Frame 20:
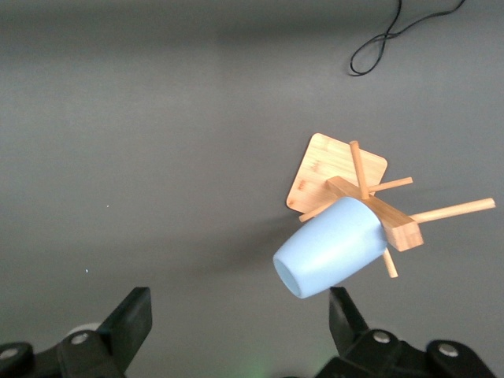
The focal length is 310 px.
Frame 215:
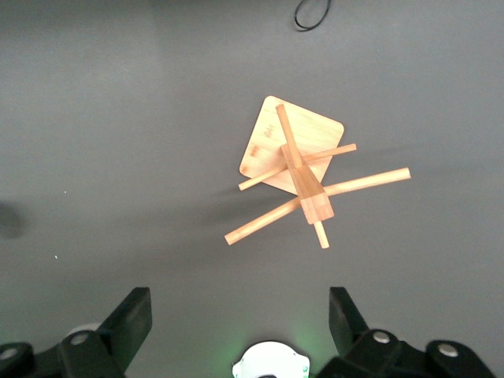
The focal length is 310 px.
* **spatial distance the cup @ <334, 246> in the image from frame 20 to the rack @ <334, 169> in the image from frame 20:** 0.330 m
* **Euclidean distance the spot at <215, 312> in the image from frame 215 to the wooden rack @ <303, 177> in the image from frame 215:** 0.502 m
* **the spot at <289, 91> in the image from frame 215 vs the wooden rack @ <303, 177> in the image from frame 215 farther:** the spot at <289, 91> in the image from frame 215
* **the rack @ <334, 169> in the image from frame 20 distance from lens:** 0.614 m
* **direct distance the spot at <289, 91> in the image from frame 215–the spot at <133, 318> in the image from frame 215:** 0.519 m
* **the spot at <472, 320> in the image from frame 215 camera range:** 0.706 m
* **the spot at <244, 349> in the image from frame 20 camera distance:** 0.697 m
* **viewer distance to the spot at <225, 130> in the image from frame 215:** 0.596 m
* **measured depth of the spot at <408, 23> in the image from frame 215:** 0.537 m
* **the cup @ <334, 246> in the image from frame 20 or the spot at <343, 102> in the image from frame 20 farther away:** the spot at <343, 102> in the image from frame 20
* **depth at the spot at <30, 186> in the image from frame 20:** 0.650 m
